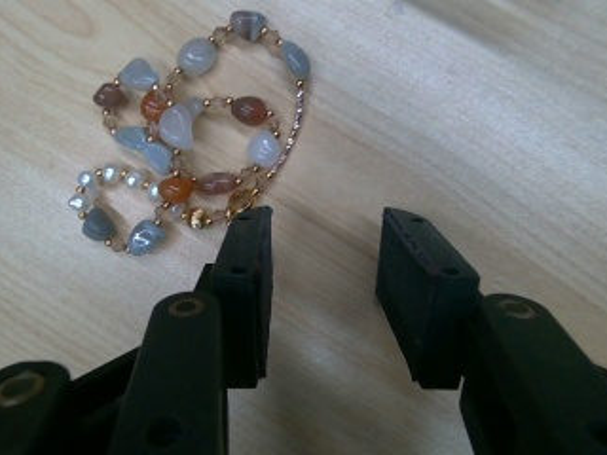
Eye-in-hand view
Question: Camera distance of pixel (145, 160)? Roughly is fine.
Answer: Approx. 12 centimeters.

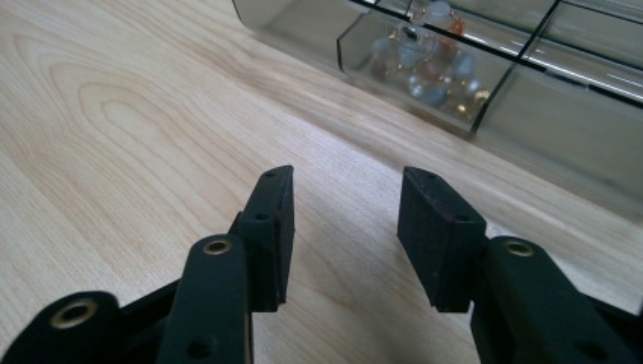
Question: Camera distance of pixel (231, 84)? Roughly is fine.
Answer: Approx. 16 centimeters.

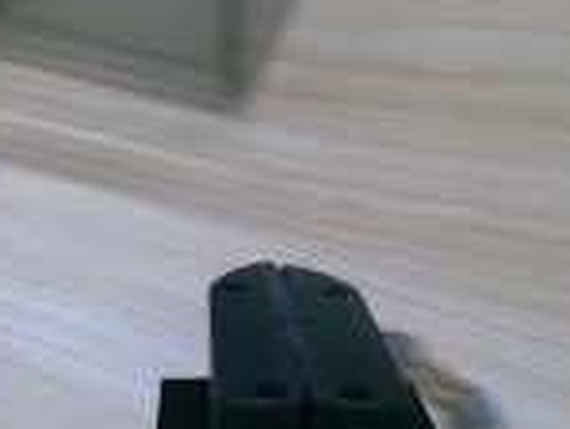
Question: Camera distance of pixel (1, 36)? Roughly is fine.
Answer: Approx. 18 centimeters.

